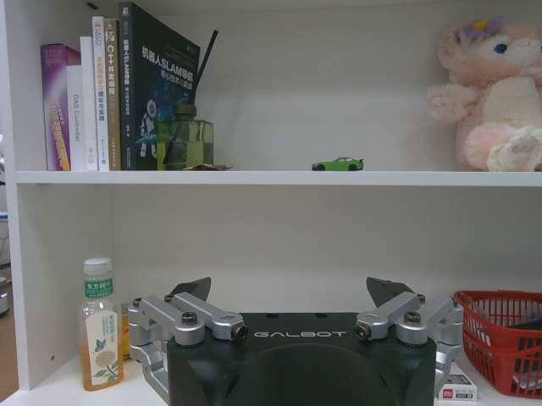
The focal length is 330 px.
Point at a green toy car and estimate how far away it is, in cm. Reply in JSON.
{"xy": [337, 164], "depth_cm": 52.7}
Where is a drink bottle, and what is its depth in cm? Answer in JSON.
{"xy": [100, 325], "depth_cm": 51.7}
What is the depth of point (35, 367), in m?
0.533
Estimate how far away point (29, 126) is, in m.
0.514
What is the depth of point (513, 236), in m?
0.648
